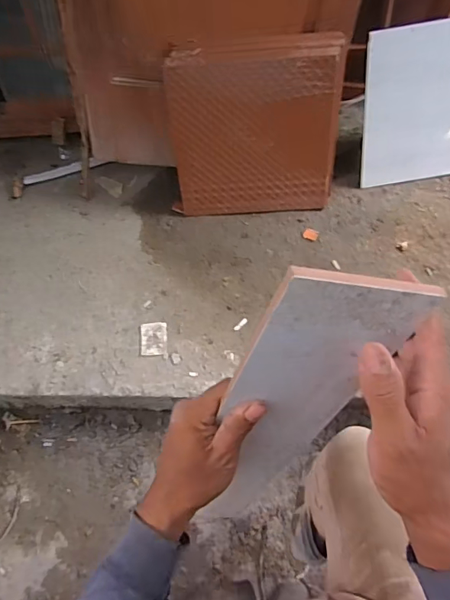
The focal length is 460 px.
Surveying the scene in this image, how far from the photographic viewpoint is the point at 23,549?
4.898 ft

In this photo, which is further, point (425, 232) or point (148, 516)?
point (425, 232)

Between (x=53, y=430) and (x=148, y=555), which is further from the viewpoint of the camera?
(x=53, y=430)

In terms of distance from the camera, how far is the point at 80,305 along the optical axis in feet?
5.226

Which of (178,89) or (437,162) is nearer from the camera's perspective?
(178,89)

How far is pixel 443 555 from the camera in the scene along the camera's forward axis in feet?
1.042

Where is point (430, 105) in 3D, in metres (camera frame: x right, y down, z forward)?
(0.747, -0.708, 1.675)

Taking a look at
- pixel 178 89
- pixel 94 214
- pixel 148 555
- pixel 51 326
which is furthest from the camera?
pixel 94 214

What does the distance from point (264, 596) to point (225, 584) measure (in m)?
0.121

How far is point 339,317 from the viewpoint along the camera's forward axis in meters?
0.306

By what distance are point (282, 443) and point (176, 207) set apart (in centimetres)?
92.5

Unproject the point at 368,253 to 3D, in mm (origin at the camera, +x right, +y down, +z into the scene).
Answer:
(498, -160, 1600)

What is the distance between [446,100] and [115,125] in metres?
1.184

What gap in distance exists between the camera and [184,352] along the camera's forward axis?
1468 millimetres

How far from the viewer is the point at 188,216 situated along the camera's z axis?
1710 millimetres

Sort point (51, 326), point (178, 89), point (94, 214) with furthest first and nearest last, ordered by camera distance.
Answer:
point (94, 214)
point (51, 326)
point (178, 89)

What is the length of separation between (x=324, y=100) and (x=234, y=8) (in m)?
0.383

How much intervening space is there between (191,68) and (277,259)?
66.6 cm

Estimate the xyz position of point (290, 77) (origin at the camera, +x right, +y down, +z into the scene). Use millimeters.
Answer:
(200, -681, 1409)

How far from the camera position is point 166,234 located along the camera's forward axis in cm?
168.1

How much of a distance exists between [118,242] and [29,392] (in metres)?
0.603

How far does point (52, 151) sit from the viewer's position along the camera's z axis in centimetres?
193.7

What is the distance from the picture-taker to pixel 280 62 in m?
1.383
